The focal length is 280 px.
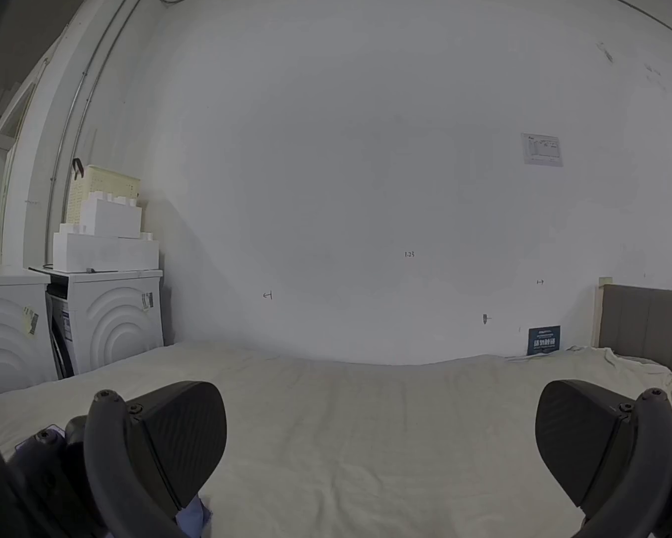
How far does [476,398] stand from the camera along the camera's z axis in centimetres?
73.4

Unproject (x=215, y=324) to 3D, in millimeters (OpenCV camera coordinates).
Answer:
(-629, 293, 1383)

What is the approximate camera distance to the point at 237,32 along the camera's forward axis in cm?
132.8

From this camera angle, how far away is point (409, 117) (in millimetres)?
1143

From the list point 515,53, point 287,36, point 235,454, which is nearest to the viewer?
point 235,454

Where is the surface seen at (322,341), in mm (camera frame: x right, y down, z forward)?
(-68, 326, 1257)

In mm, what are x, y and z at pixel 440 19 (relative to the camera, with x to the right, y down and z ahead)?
(531, -1399, 1075)

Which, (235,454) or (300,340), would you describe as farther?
(300,340)

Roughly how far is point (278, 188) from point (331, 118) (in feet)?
1.368

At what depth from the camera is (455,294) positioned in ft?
3.715

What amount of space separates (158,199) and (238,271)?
72.2cm

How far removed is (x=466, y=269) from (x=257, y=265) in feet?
3.120

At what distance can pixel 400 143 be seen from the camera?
115.7cm

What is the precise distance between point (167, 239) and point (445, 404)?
1560 millimetres

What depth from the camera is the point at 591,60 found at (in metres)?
0.872

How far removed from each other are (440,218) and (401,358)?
63.8 centimetres

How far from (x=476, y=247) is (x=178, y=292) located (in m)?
1.534

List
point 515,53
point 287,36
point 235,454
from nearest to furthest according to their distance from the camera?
point 235,454 < point 515,53 < point 287,36

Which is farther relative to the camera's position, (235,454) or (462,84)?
(462,84)

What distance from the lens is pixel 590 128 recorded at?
0.932m

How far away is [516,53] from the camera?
999mm

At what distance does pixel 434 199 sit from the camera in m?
1.138

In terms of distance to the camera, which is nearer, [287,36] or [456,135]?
[456,135]
